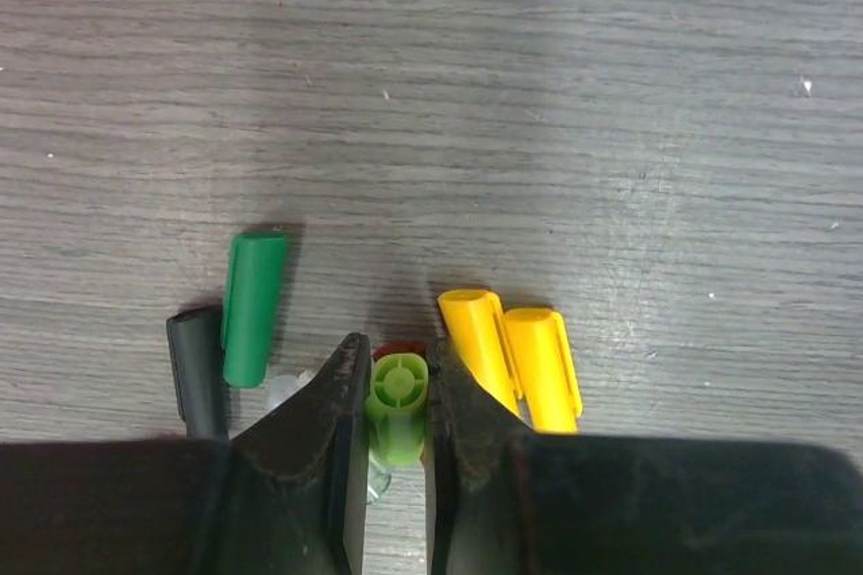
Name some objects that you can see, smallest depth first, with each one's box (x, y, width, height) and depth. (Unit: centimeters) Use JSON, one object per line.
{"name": "green marker cap", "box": [221, 234, 67, 153], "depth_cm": 14.2}
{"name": "yellow marker cap", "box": [438, 289, 83, 127], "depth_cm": 14.2}
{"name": "yellow marker cap", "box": [502, 308, 80, 125], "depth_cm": 14.6}
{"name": "black marker cap", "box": [166, 305, 62, 135], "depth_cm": 14.9}

